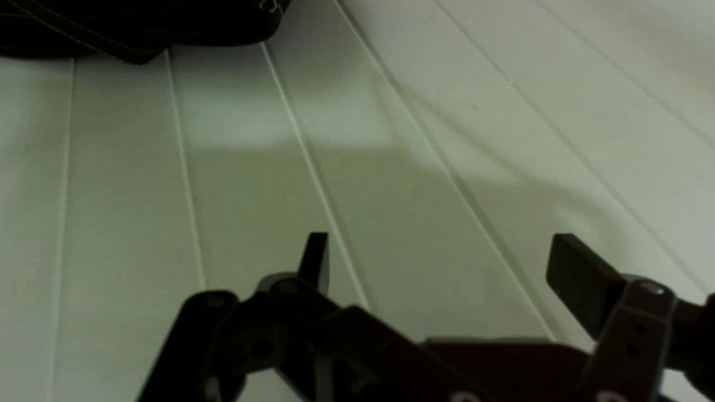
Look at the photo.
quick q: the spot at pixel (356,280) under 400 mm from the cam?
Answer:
Yes
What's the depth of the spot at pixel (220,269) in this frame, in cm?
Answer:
About 23.0 cm.
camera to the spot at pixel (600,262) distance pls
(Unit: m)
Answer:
Close to 0.132 m.
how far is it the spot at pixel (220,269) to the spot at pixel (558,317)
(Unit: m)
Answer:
I'd say 0.181 m.
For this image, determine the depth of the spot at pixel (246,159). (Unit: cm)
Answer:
Estimated at 27.4 cm.
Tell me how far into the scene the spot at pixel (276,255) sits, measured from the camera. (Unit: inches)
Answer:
I'd say 9.2 in.
